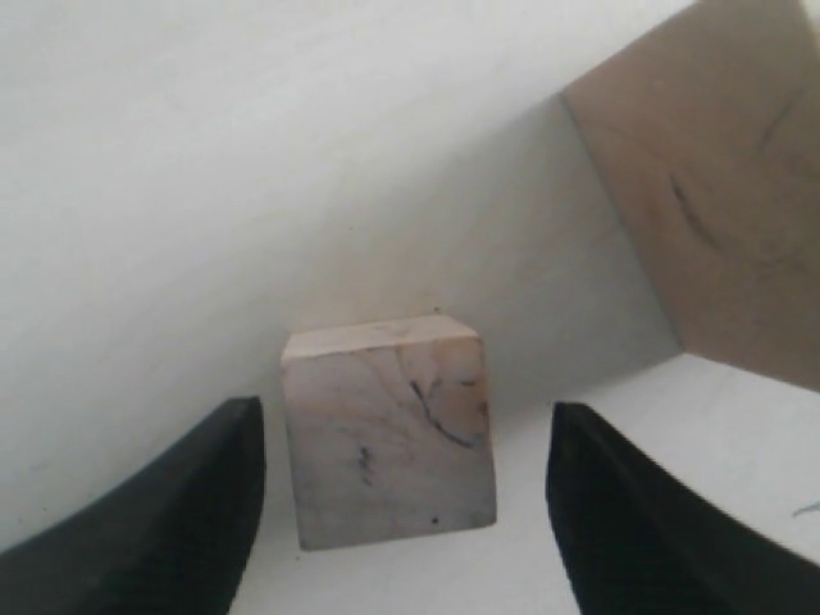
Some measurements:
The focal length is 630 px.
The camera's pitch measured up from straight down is 9 deg.
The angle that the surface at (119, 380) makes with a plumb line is 90 deg.
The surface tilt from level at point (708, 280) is 90 deg.
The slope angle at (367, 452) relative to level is 1 deg.
